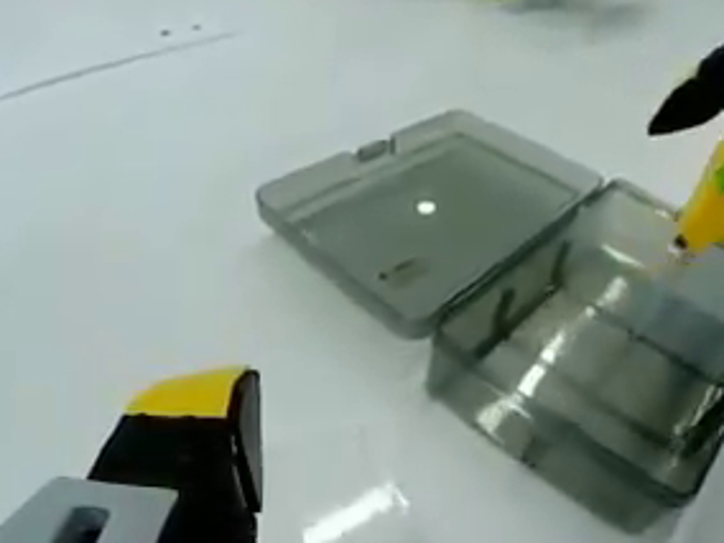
Q1. Give the range difference of the spot at [676, 67] relative to the box located at [582, 345]. Roughly is fine.
A1. 293 mm

Q2. Given the spot at [475, 156] and the spot at [398, 386], return the one farther from the camera.
A2. the spot at [475, 156]

Q3. Compared with the spot at [432, 409], is the spot at [243, 401] closer to the camera?
A3. yes

Q4. Looking at this photo, what's the depth of the spot at [582, 105]? Roughly is fine.
A4. 436 mm

Q5. What's the distance between the box located at [582, 345] and the spot at [582, 105]? Roughly is fine.
A5. 278 mm

Q6. Checking: how far is the spot at [470, 452] from my camera right now? Roughly is fine.
A6. 211 mm

